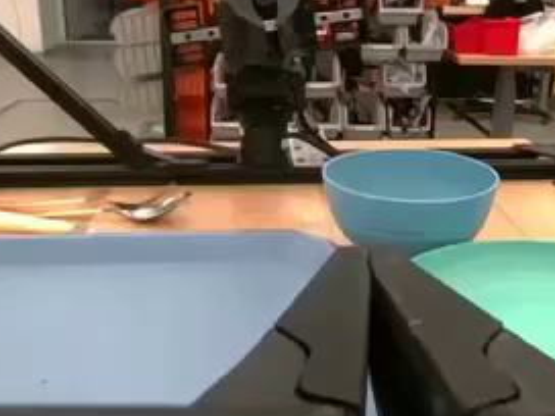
Operator: What's the distance to the spot at (529, 200) from the camera position? No need to be exact.
Robot: About 70 centimeters
Operator: Which would the camera see as farther away: the spot at (439, 341) or the spot at (141, 237)?
Robot: The spot at (141, 237)
Operator: Give the 3D distance separating the spot at (439, 341) and the spot at (141, 237). No need to be exact.
Robot: About 51 centimeters
Operator: Give the depth of the spot at (511, 249) relative to the camera. No need to be exact.
Robot: About 51 centimeters
Operator: Is the spot at (172, 204) less than 31 centimeters away from where the picture was taken?
Robot: No
